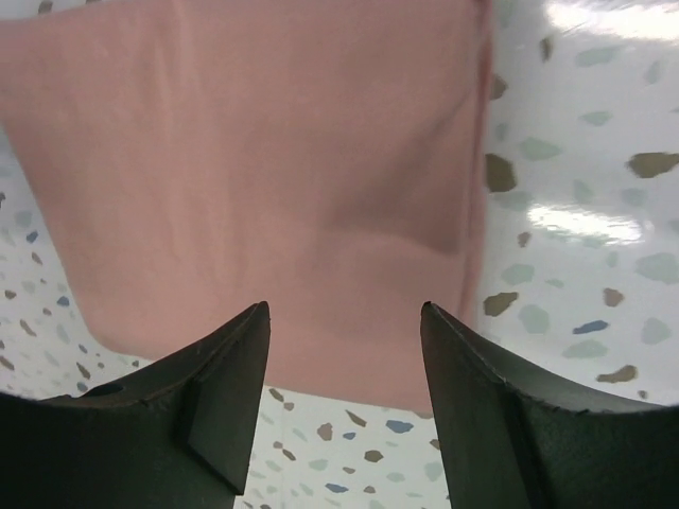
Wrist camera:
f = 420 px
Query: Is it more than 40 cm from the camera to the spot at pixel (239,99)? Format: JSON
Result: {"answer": false}
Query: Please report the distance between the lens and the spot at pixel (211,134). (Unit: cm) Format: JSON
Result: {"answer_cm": 19.5}
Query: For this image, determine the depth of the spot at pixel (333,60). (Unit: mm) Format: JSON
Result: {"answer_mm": 165}
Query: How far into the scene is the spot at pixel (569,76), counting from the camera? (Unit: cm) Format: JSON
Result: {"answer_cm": 16.5}
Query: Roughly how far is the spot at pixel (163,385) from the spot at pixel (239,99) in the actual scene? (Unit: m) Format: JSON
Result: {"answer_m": 0.142}
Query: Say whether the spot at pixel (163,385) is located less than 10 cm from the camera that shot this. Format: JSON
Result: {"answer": true}
